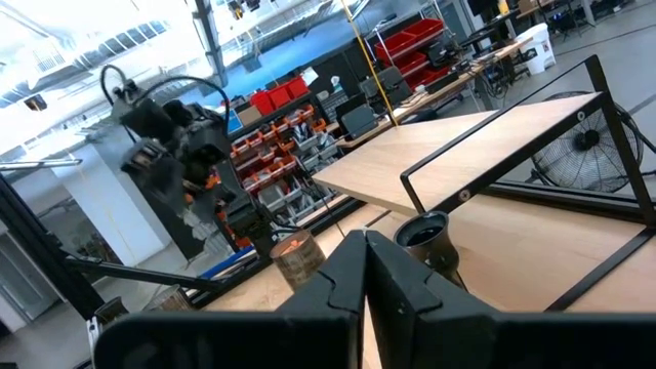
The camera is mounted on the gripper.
Of pixel (30, 187) and pixel (616, 60), nearest the camera position is pixel (616, 60).
Of pixel (421, 260) and pixel (6, 299), nearest the camera position is pixel (421, 260).
Of pixel (23, 76) and pixel (244, 38), nearest the camera position is pixel (23, 76).
The depth of pixel (546, 166) is one hundred sixty-nine centimetres.
The Euclidean distance from pixel (30, 187) to pixel (616, 60) measures seven hundred fifteen centimetres.
